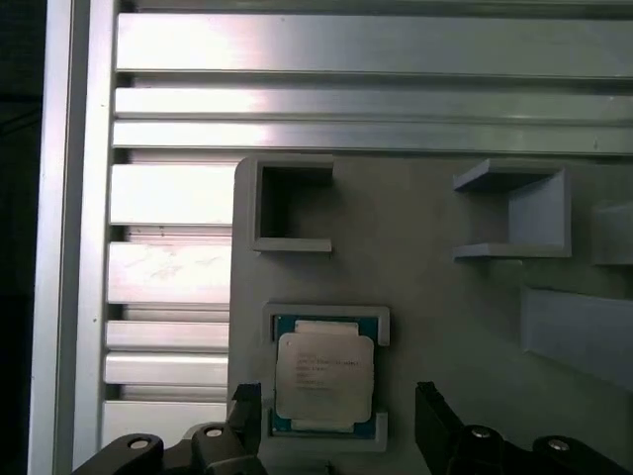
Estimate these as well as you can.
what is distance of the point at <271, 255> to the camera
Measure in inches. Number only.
7.6
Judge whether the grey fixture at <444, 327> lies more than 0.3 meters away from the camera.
no
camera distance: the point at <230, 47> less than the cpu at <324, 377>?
no
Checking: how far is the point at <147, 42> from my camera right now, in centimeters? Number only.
20.4
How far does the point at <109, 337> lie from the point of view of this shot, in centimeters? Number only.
19.9
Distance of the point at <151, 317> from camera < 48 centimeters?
yes
